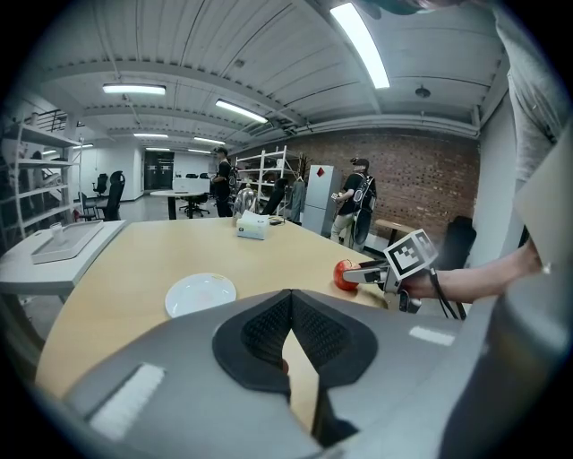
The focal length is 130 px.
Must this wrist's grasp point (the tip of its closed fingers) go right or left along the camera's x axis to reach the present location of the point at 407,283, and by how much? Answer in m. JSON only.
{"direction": "right", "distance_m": 0.212}

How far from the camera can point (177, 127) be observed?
323.6 cm

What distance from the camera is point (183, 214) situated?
3.148m

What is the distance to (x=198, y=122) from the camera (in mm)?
3140

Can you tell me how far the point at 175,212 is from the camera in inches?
83.48

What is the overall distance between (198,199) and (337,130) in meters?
3.915

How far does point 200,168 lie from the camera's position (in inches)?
190.92

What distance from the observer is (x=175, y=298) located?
21.1 centimetres

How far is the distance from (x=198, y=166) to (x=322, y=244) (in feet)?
20.654

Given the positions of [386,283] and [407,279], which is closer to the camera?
[407,279]

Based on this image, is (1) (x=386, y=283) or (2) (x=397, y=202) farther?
(2) (x=397, y=202)

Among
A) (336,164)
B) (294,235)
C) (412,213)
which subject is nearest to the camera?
(294,235)

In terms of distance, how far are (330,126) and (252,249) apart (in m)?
3.184

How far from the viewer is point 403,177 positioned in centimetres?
198.2

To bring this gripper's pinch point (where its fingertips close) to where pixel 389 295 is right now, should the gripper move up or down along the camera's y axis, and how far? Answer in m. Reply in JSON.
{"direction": "down", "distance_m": 0.090}

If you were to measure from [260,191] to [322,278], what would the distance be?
12.984 ft

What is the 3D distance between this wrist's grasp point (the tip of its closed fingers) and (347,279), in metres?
0.250

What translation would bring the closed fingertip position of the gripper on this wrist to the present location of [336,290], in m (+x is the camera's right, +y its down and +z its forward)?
(0.121, 0.122, 0.231)

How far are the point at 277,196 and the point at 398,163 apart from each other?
7.738 ft

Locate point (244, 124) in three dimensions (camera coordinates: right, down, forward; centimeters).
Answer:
(-138.6, -319.5, 354.8)

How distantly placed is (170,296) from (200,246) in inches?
10.51

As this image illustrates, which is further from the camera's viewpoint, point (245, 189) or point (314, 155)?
point (314, 155)

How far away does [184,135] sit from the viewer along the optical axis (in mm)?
3773

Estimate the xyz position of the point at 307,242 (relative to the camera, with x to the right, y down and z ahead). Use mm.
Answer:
(90, 81, 657)

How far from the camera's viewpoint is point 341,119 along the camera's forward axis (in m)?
2.161

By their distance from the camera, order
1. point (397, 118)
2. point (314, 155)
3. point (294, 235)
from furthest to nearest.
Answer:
1. point (314, 155)
2. point (397, 118)
3. point (294, 235)

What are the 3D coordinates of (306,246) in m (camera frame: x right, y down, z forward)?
(0.079, 0.094, 0.603)
